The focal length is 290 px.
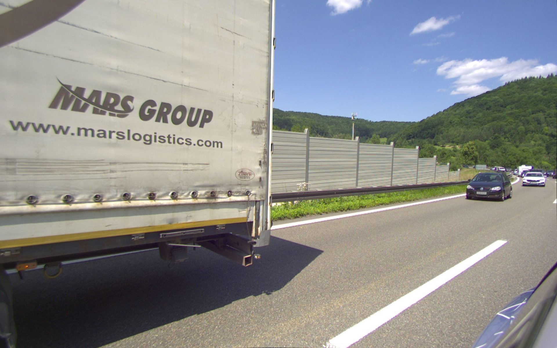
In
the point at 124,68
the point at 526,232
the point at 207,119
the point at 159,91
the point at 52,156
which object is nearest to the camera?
the point at 52,156

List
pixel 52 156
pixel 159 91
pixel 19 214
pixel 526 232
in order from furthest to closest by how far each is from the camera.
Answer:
1. pixel 526 232
2. pixel 159 91
3. pixel 52 156
4. pixel 19 214

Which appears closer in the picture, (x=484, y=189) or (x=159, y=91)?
(x=159, y=91)

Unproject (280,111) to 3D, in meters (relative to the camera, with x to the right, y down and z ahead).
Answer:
(0.08, -0.71, 3.55)

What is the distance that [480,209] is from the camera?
11.1 m

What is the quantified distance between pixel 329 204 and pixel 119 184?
8.97 metres

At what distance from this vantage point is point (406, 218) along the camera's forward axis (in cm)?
882

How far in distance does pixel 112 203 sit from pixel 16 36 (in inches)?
49.3

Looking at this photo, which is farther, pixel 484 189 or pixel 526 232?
pixel 484 189

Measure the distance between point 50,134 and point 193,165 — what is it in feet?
3.61

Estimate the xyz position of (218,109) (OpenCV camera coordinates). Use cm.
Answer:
(-55, -58, 284)

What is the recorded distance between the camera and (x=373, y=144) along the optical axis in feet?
53.6

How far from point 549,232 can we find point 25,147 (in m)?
9.97

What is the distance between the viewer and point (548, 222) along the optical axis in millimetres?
8267

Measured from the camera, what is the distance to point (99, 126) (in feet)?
7.37

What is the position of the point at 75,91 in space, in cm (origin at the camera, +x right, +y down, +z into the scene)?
(-149, -57, 215)

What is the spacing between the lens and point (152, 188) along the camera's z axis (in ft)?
8.23

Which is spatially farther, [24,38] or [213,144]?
[213,144]

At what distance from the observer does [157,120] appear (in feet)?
8.40

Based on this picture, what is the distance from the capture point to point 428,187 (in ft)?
55.5

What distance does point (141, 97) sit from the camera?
2443 mm

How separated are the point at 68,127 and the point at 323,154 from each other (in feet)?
39.8

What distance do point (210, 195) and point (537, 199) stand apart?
18.7 m
